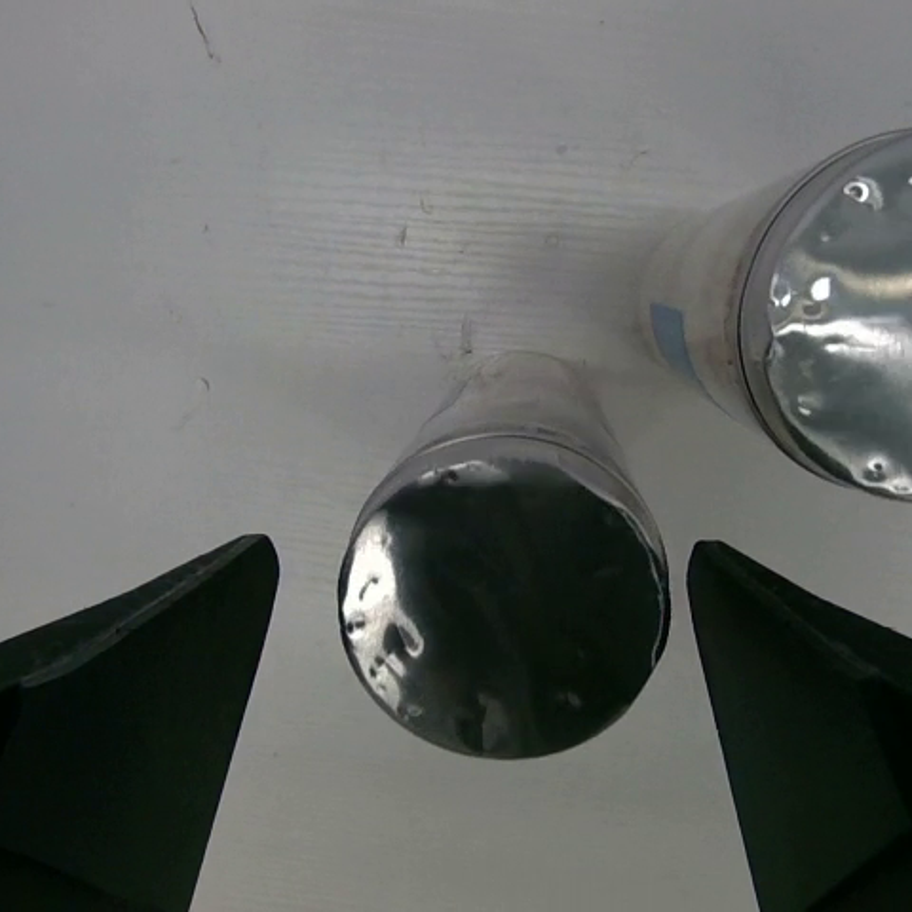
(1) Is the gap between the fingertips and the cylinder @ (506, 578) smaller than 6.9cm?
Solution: yes
